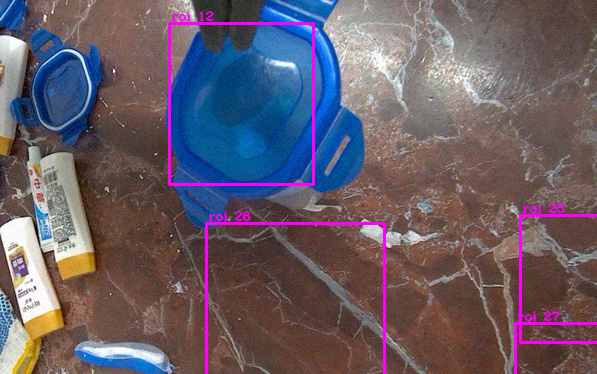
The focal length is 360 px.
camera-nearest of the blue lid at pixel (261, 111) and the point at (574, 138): The blue lid at pixel (261, 111)
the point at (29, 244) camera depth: 33.0 centimetres
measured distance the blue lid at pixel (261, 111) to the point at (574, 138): 23.3 centimetres
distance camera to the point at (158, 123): 34.4 centimetres
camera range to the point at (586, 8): 30.2 centimetres
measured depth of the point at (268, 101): 17.1 centimetres
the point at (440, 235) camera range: 29.4 centimetres
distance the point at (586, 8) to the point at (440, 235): 16.8 centimetres
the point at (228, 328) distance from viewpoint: 30.6 centimetres
